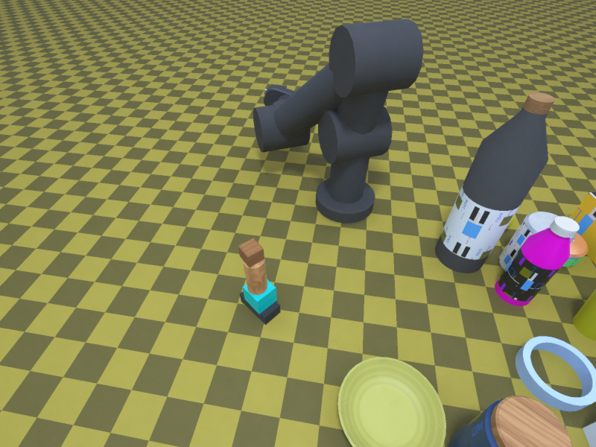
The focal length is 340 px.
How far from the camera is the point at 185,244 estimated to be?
66.2cm

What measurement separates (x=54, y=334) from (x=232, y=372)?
11.55 inches

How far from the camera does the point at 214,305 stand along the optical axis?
1.853 ft

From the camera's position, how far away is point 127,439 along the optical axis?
0.426m

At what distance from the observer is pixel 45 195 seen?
0.768m

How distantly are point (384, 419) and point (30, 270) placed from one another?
65.4 cm

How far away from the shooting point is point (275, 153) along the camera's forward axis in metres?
0.893

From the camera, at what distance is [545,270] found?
0.497 m

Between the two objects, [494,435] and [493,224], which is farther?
[493,224]

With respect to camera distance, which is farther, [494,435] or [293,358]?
[293,358]

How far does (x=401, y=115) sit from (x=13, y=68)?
1.496m

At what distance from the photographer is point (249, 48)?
4.883 feet

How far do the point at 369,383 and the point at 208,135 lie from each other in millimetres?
767

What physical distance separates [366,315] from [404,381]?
114 millimetres

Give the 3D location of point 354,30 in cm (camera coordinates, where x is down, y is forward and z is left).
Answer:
(-26.1, 45.3, -7.6)

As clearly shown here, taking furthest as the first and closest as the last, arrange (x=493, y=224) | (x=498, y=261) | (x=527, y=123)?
1. (x=498, y=261)
2. (x=493, y=224)
3. (x=527, y=123)

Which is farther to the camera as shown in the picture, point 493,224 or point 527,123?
point 493,224

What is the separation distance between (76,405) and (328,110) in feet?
1.917

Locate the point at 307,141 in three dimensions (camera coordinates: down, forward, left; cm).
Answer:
(-18.2, 74.3, -2.1)

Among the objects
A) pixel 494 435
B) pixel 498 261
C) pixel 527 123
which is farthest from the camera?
pixel 498 261

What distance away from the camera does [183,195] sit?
76.9cm

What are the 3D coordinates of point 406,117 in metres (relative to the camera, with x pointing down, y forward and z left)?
(-0.329, 1.039, -0.336)

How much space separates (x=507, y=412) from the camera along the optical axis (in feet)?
1.058
